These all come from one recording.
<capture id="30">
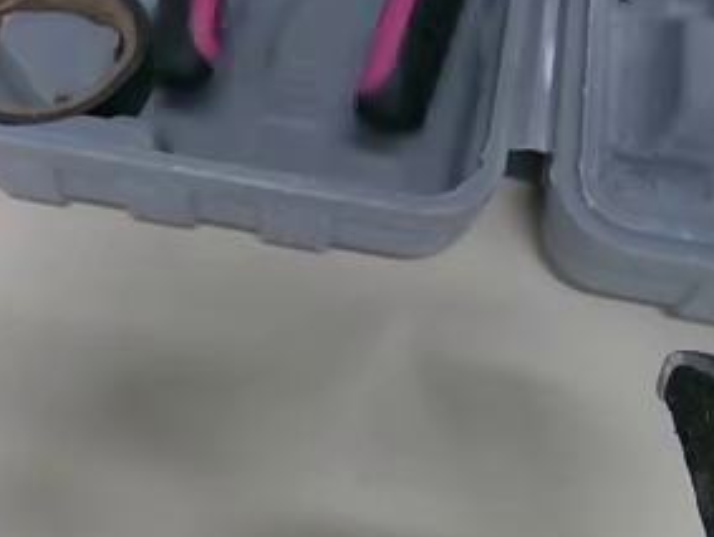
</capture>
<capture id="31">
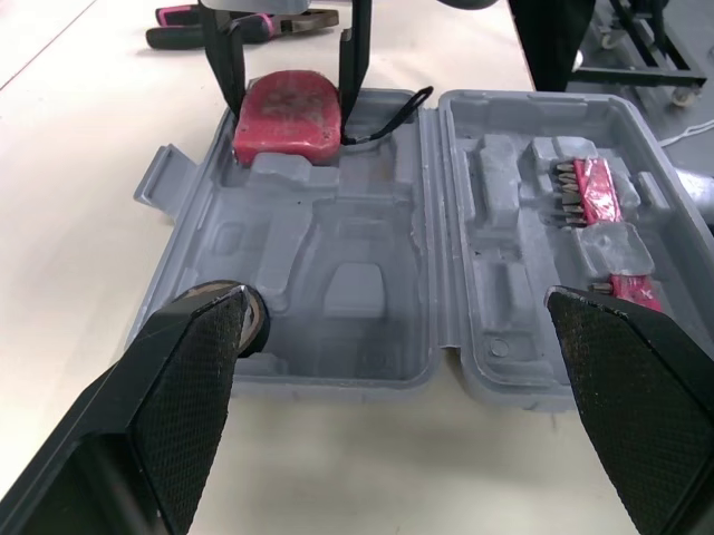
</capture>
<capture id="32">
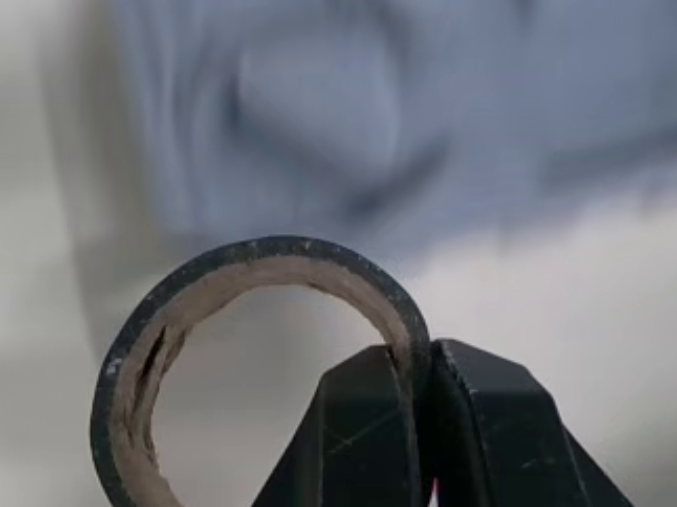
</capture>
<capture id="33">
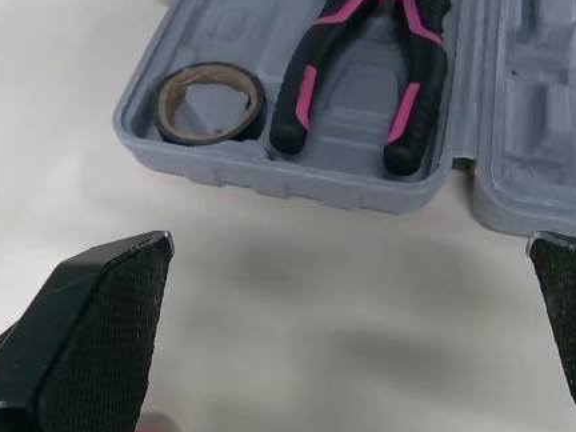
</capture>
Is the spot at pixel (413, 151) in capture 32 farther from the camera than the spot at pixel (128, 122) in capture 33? No
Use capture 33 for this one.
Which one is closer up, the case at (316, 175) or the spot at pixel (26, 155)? case at (316, 175)
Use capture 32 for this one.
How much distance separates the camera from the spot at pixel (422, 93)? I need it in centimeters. 14.5
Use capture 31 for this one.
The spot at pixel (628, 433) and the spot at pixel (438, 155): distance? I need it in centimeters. 18.9
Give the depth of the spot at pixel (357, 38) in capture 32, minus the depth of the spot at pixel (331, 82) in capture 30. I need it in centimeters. -5.6
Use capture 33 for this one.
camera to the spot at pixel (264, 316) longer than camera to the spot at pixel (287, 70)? No
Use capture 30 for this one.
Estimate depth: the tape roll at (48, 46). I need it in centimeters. 19.7
